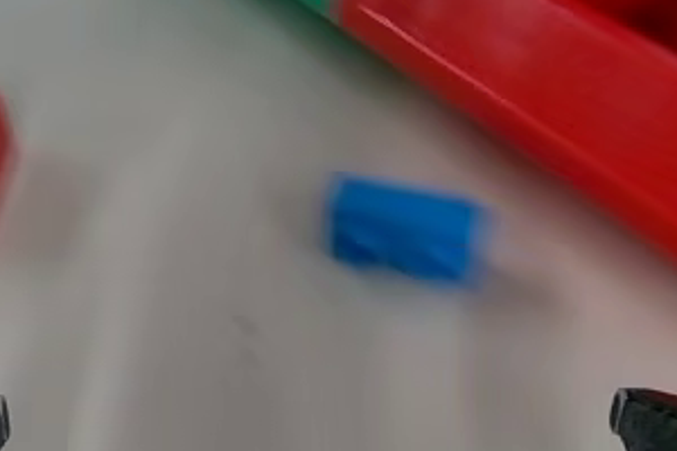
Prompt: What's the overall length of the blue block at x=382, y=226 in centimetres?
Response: approx. 3.2 centimetres

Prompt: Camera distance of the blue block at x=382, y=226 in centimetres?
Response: approx. 18.1 centimetres

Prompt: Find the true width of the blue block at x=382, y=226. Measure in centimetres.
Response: approx. 1.7 centimetres

